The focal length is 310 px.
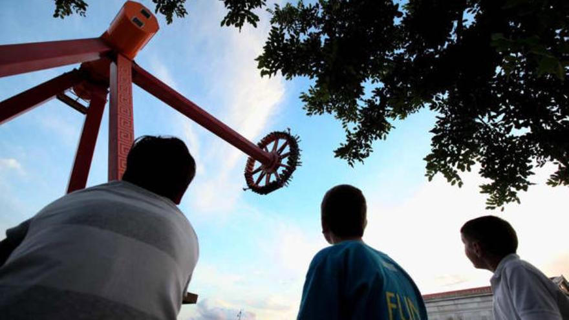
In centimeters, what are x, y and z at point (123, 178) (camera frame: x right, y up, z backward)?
(-69, -8, -133)

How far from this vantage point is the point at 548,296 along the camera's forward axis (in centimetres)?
197

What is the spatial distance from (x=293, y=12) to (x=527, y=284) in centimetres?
428

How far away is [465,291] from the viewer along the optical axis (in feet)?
47.7

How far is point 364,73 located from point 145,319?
140 inches

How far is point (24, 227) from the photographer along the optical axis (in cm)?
103

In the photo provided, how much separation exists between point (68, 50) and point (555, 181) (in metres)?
8.66

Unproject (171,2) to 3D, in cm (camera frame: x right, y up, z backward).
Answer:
(-140, 194, -386)

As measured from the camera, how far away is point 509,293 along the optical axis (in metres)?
2.17

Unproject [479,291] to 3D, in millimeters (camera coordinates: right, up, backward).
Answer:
(8843, -5983, -14156)

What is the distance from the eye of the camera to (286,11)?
16.3ft

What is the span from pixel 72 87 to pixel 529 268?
9964mm

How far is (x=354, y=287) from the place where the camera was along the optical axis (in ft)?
4.28

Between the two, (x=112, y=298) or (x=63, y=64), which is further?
(x=63, y=64)

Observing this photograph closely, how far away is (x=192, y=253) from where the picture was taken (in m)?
1.21

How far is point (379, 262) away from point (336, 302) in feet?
1.08

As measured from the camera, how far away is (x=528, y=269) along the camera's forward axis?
6.92 feet

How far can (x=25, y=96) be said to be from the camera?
286 inches

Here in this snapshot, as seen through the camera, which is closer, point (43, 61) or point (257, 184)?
point (43, 61)

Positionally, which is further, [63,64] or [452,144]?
[63,64]

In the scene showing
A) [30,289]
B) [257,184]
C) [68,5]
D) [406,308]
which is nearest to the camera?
[30,289]

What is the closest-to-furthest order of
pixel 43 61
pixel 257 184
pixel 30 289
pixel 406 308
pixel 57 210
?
pixel 30 289 → pixel 57 210 → pixel 406 308 → pixel 43 61 → pixel 257 184

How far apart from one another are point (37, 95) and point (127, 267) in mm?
8747
